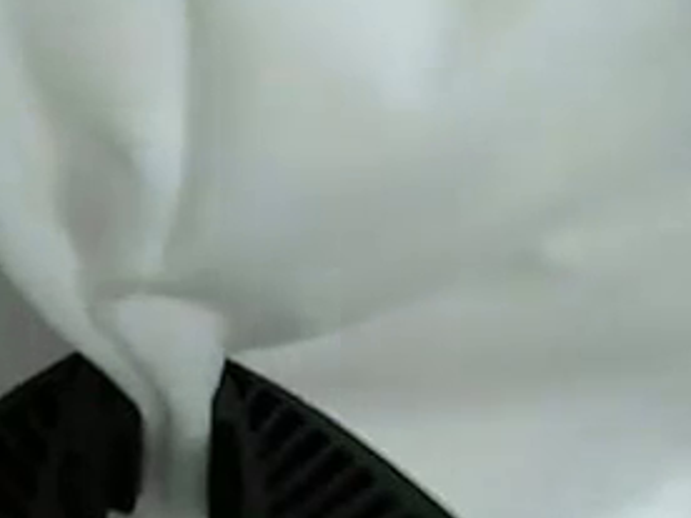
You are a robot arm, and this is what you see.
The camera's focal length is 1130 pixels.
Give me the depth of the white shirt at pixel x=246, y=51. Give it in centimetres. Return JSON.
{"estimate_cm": 13.1}
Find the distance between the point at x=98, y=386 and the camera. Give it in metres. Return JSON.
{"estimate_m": 0.136}
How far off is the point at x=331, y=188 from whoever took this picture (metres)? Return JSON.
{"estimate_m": 0.140}
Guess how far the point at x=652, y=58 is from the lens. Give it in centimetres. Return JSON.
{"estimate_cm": 14.1}
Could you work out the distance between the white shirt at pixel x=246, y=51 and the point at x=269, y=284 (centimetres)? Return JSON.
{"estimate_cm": 3.1}
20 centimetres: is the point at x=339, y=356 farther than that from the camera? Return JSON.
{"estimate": false}
